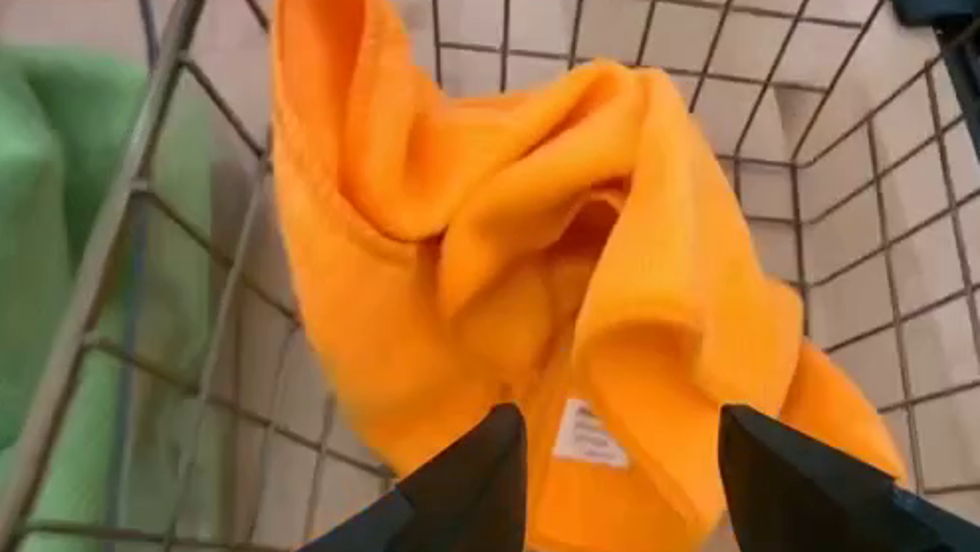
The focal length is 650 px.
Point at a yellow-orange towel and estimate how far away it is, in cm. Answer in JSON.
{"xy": [518, 269], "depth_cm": 20.3}
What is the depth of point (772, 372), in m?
0.178
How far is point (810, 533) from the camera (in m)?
0.076
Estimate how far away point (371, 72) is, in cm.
15.8
